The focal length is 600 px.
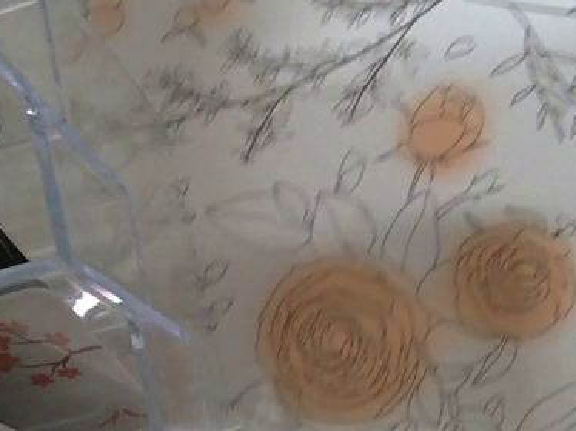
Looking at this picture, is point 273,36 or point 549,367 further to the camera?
point 273,36

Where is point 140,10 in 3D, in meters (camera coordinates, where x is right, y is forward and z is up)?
(-0.039, 0.161, 0.054)

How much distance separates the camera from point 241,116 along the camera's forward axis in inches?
5.98

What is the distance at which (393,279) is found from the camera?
0.140 metres

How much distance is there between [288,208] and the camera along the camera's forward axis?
146 mm

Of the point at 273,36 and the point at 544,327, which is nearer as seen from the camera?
the point at 544,327

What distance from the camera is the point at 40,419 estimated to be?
0.301 feet

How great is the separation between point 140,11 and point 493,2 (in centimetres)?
8.9

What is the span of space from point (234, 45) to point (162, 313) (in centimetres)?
7.1

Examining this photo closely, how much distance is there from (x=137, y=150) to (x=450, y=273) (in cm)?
7.9

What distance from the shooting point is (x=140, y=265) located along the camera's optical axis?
132 mm

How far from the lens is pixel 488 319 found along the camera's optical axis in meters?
0.136

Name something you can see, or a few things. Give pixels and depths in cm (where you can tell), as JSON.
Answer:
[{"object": "clear plastic stand", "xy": [91, 220]}, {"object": "credit cards", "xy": [14, 351], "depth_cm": 8.1}]

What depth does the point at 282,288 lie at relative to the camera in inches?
5.58

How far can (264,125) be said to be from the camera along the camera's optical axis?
151 millimetres

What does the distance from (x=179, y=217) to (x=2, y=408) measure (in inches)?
2.68

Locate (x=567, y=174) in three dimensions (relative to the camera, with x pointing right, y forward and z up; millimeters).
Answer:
(64, 142, 9)
